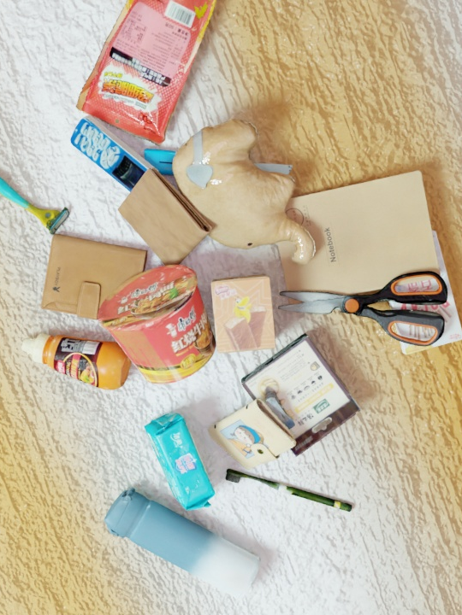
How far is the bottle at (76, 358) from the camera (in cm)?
106.8
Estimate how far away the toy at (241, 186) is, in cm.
104.2
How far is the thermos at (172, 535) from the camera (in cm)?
108.6
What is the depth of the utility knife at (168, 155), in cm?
107.1
